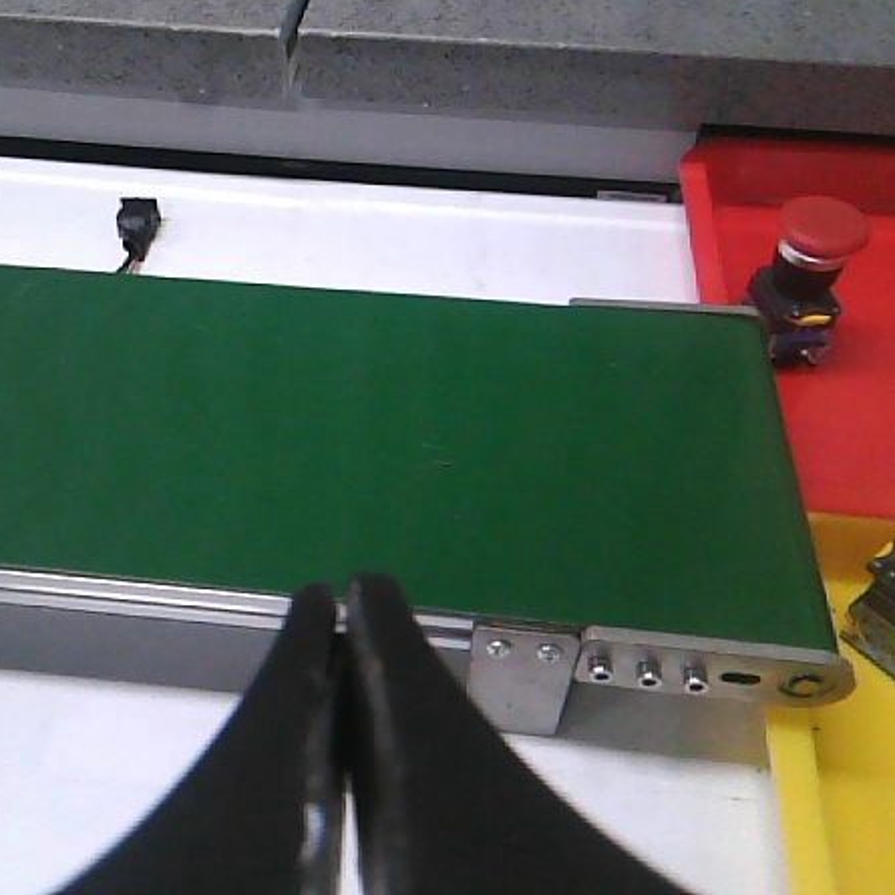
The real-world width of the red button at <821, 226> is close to 3.6 cm.
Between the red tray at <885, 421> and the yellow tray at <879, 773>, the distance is 16.9 cm.
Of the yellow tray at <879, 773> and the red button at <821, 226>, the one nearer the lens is the yellow tray.
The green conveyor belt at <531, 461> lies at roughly 35.1 cm from the camera.
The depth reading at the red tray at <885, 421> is 44.7 cm.
